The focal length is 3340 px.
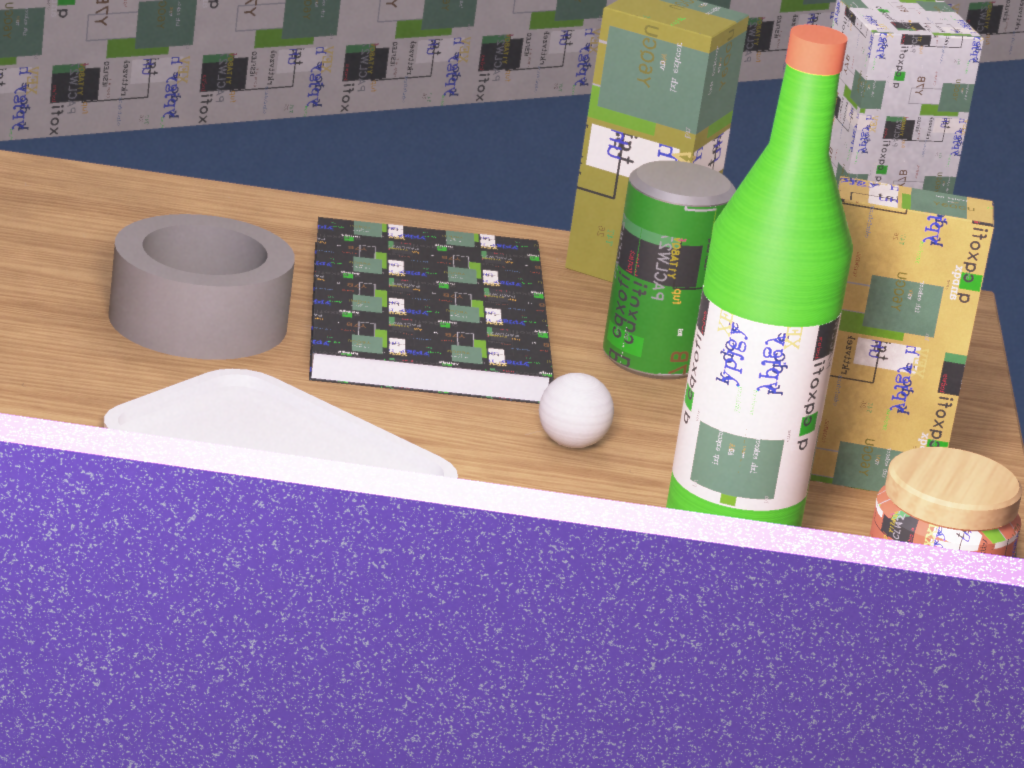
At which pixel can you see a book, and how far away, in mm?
(429, 311), 2059 mm

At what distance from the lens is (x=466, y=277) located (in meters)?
2.115

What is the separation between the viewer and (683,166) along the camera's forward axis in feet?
6.733

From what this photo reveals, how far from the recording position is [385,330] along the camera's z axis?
202.4 centimetres

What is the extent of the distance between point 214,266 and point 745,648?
0.999 m

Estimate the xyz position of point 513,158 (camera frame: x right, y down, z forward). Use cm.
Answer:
(0.2, -34.0, 503.0)

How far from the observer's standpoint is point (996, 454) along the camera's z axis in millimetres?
2023

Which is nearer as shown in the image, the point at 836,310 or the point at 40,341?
the point at 836,310

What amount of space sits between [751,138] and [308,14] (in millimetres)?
743

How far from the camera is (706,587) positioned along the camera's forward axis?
3.651ft

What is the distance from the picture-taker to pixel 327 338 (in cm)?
200.3

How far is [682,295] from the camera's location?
2031mm

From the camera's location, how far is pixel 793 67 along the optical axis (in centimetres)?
174.3

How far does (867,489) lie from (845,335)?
0.098 metres

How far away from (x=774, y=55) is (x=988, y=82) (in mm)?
404

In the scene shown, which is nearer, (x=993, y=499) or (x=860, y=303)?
(x=993, y=499)

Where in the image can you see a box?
(651, 109)

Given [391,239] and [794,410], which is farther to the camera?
[391,239]

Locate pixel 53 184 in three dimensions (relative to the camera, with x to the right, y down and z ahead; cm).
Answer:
(-30.4, -13.2, 221.5)
